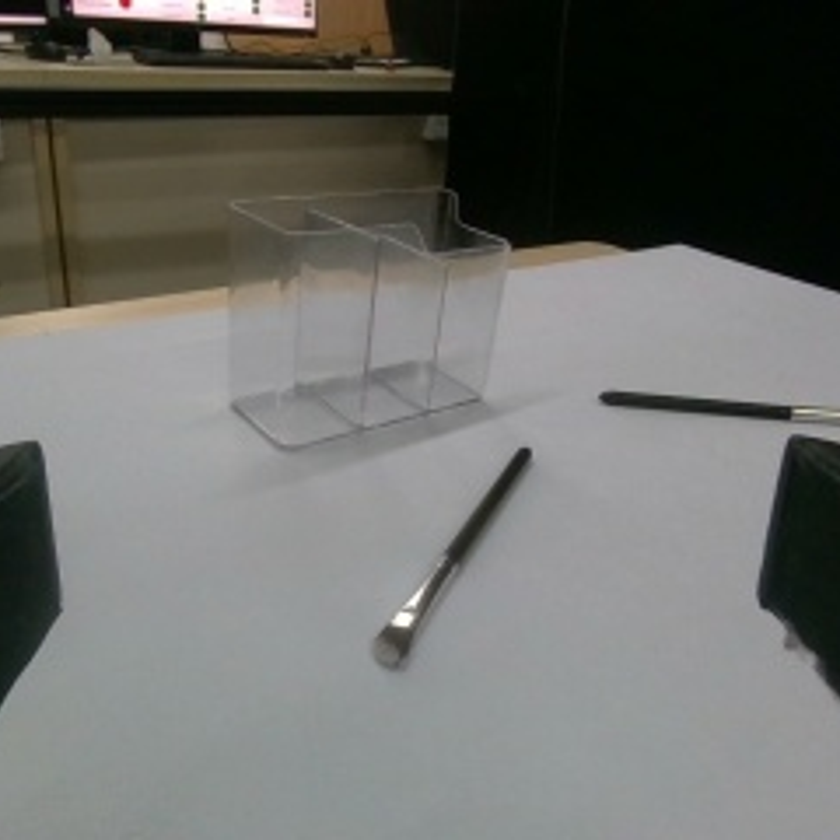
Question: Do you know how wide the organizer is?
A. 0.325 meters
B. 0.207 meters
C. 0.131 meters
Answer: C.

